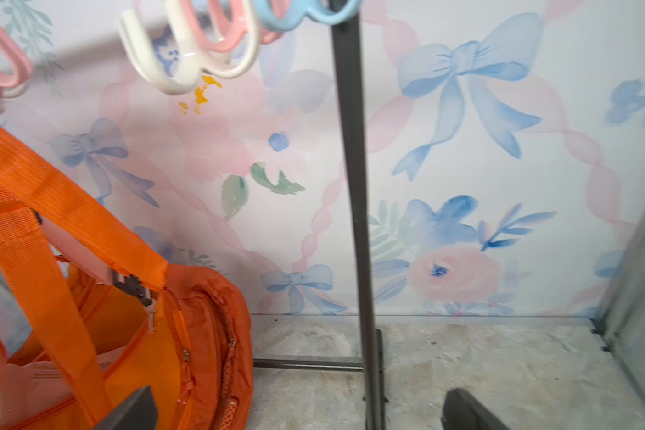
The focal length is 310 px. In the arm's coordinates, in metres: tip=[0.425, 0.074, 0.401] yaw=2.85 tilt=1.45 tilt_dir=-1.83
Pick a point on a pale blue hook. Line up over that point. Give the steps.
Pale blue hook: at (307, 3)
Going straight down, the gripper lands: below the image
Error right in the image ≈ 0.019 m
Error up in the image ≈ 0.137 m
Image right, in the arm's axes = (cos(yaw), sin(yaw)) = (cos(2.85), sin(2.85)) = (-0.958, 0.287)
Image up, in the arm's axes = (-sin(yaw), cos(yaw)) = (-0.287, -0.958)
Move = error right × image right + error up × image up = 0.019 × (-0.958, 0.287) + 0.137 × (-0.287, -0.958) = (-0.058, -0.126) m
Goal = tip + move = (0.425, 0.074) + (-0.058, -0.126) = (0.367, -0.052) m
Length of the move = √((-0.058)² + (-0.126)²) = 0.139 m
Lined up to begin with (within 0.02 m)? 0.139 ≥ 0.02, so no
